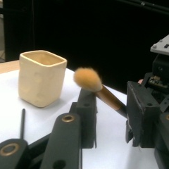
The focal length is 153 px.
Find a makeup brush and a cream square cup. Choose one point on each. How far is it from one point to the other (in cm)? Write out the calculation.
Makeup brush: at (99, 87), depth ≈ 9.3 cm
Cream square cup: at (41, 77), depth ≈ 31.6 cm
Difference across the image ≈ 11.9 cm
Depth difference = 31.6 − 9.3 = 22.3 cm
Distance = √(difference across the image² + depth difference²) = √(11.9² + 22.3²) = 25.3 cm
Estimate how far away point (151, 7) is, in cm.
90.2
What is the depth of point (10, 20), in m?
1.136
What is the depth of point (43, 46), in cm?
131.9
